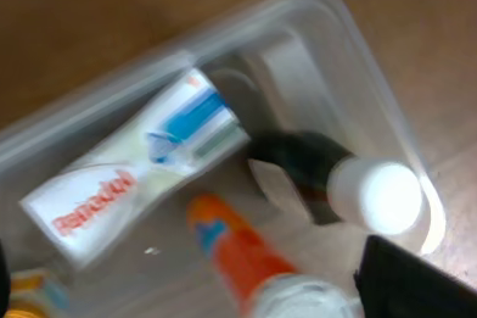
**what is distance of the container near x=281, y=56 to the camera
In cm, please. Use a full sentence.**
The distance between the lens and the container near x=281, y=56 is 22.0 centimeters.

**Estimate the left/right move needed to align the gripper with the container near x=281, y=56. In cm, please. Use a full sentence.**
For the fingers to line up with the container near x=281, y=56, the hand should shift 5.3 centimeters to the right.

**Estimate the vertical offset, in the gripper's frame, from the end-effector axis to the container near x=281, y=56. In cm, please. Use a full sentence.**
In the gripper's frame, the container near x=281, y=56 sits relative to its pointing line, up or down, at 0.6 centimeters up.

